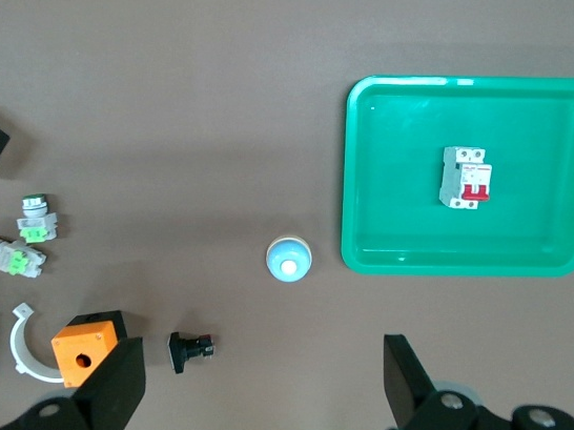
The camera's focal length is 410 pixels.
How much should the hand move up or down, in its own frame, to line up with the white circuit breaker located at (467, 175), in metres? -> Up 0.046 m.
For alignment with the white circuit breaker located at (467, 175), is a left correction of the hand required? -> No.
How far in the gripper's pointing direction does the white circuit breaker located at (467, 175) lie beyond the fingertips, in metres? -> Around 0.333 m.
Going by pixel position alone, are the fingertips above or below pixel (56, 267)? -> Below.
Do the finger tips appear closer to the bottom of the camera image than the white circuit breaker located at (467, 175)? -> Yes.
